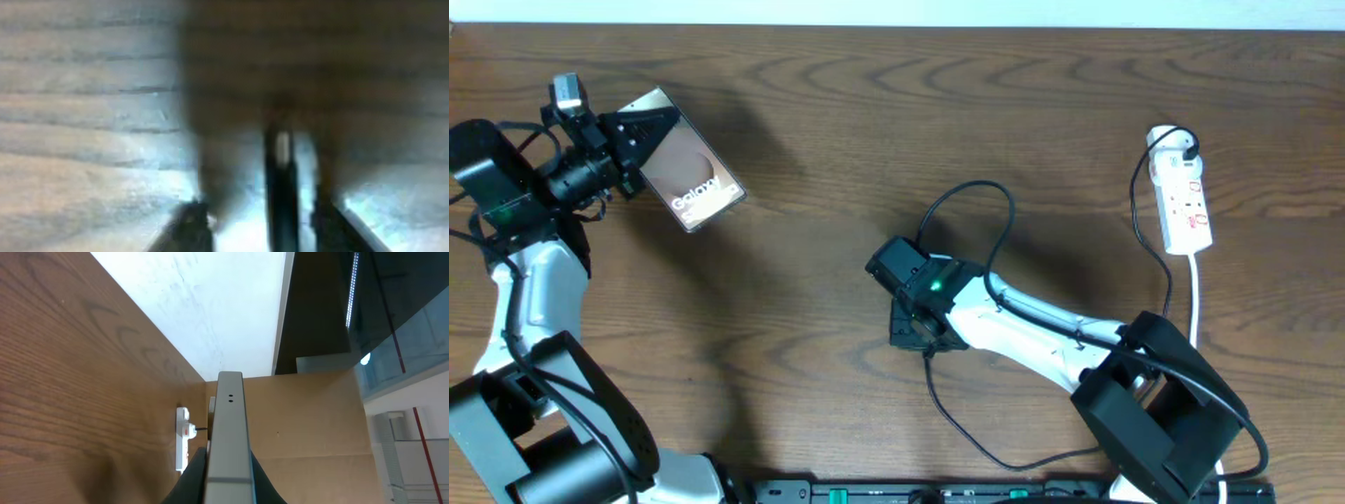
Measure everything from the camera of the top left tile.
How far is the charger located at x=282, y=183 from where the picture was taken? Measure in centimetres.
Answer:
about 9.5 cm
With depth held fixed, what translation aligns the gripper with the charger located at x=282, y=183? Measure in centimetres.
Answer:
0.8 cm to the right / 1.1 cm up
